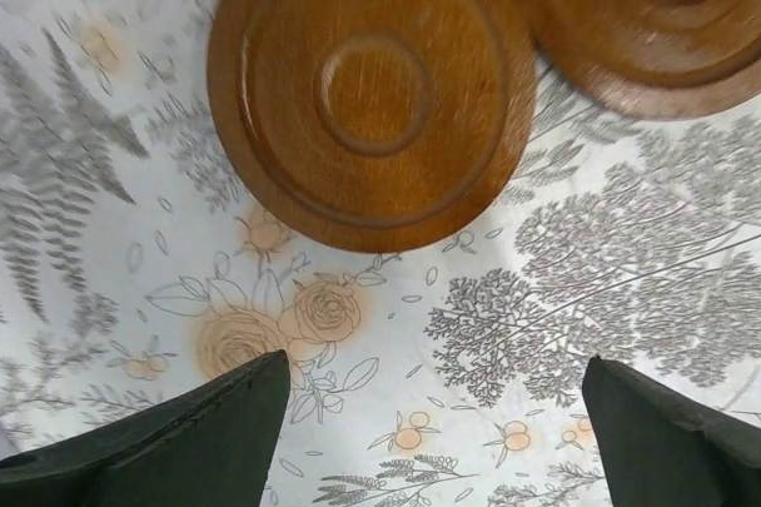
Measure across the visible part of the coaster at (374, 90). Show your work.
Physical size ≈ 10.7 cm
Edges: (217, 126), (530, 126)
Size in the image = 530 - 217 = 313 px
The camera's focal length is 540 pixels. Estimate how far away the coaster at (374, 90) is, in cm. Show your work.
Distance from the camera = focal length · physical size / size in the image = 540 · 10.7 / 313 = 18.5 cm
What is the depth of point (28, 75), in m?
0.188
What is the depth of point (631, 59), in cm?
17.5
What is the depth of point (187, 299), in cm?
21.6
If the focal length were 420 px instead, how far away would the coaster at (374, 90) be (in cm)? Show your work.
Distance from the camera = focal length · physical size / size in the image = 420 · 10.7 / 313 = 14.4 cm
